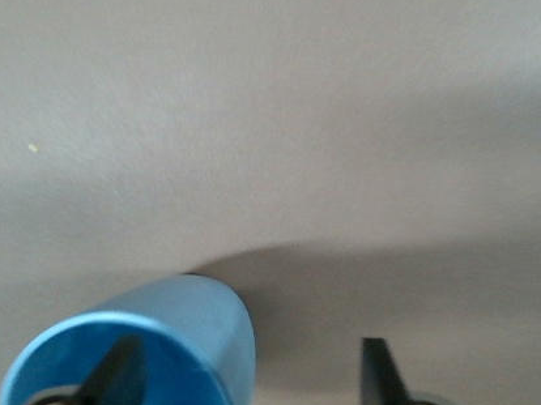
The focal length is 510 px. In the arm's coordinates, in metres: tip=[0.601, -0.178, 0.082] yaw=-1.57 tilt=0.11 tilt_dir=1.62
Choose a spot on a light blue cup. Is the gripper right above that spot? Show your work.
Light blue cup: at (205, 327)
Spot straight below the gripper: (282, 294)
Gap right in the picture ≈ -0.017 m
Gap up in the picture ≈ 0.013 m (measured in the arm's xy plane; from this camera angle, the point appears below the landing spot)
Picture right, in the arm's axes = (cos(yaw), sin(yaw)) = (cos(-1.57), sin(-1.57)) = (0.001, -1.000)
Picture up, in the arm's axes = (-sin(yaw), cos(yaw)) = (1.000, 0.001)
Move = gap right × picture right + gap up × picture up = -0.017 × (0.001, -1.000) + 0.013 × (1.000, 0.001) = (0.013, 0.017) m
Target = tip + move = (0.601, -0.178) + (0.013, 0.017) = (0.614, -0.161) m
Distance to move = √(0.013² + 0.017²) = 0.021 m
Lined up (within 0.02 m)? 0.021 ≥ 0.02, so no
